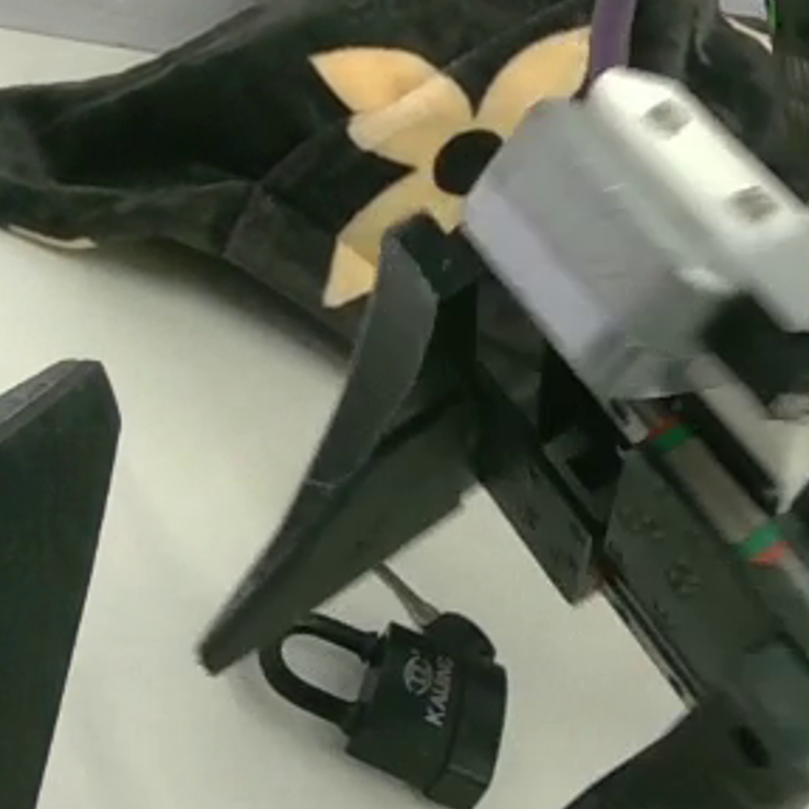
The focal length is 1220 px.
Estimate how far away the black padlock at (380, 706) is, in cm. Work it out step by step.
Actual size: about 5.1 cm
Endpoints: (353, 758), (422, 631)
Size in the image = sqrt((422 - 353)^2 + (758 - 631)^2) = 145 px
Depth = focal length * actual size / size in the image = 1220 * 5.1 / 145 = 42.9 cm
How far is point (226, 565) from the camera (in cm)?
45.2
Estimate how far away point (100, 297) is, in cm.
54.1
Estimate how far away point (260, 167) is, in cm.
55.5
